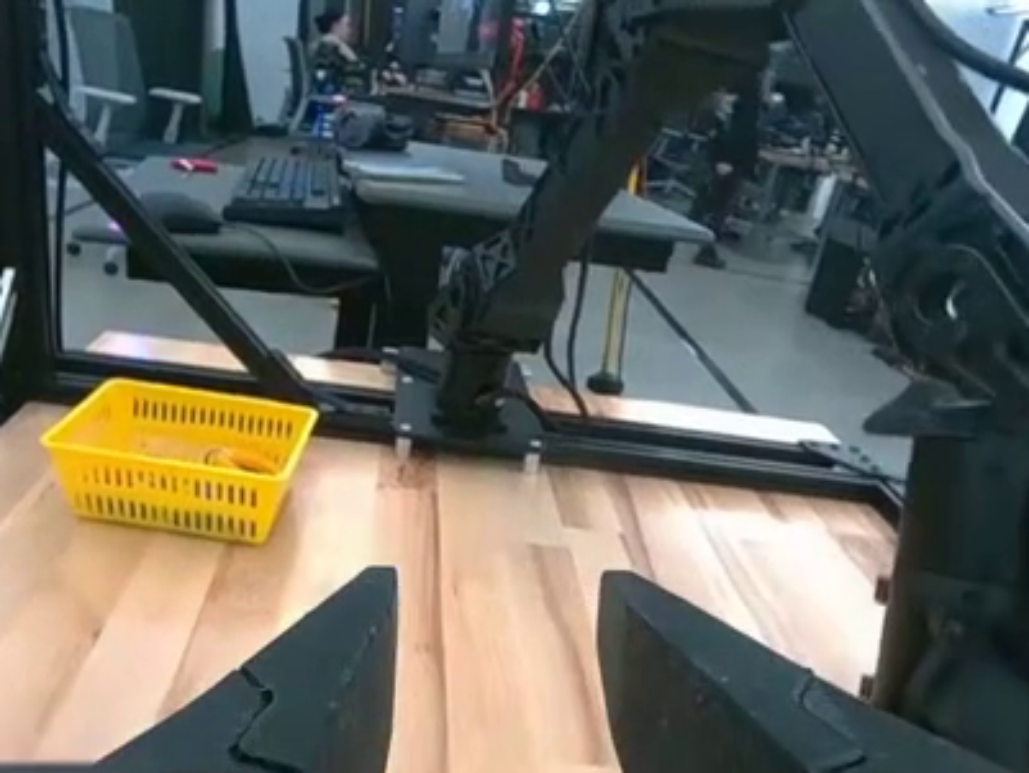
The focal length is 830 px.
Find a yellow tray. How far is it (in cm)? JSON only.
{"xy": [188, 486], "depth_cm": 51.2}
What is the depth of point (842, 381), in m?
3.84
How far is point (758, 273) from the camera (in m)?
5.40
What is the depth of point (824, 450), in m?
0.77
